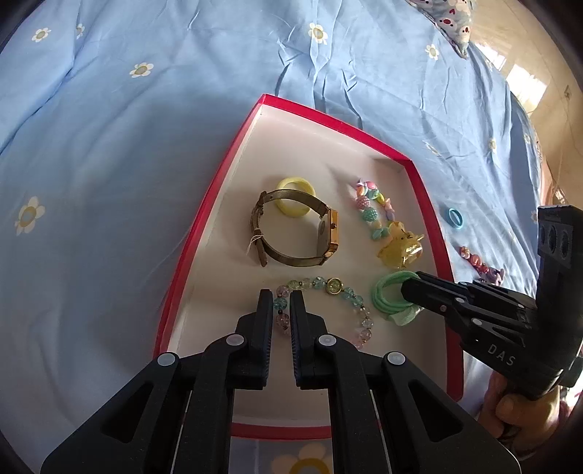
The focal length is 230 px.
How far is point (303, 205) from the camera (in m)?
0.172
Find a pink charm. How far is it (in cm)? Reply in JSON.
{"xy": [363, 201], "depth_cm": 19.5}
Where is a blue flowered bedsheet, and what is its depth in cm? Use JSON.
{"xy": [124, 103], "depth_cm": 21.3}
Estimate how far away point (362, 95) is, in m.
0.354
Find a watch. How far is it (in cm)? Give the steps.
Pixel: (327, 247)
Edges: (251, 227), (337, 227)
Size in pixels = 337 − 251 = 86 px
Physical size ≈ 5.6 cm
Depth = focal length × physical size / size in pixels = 230 × 5.6 / 86 = 15.0 cm
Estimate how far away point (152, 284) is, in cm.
12.5
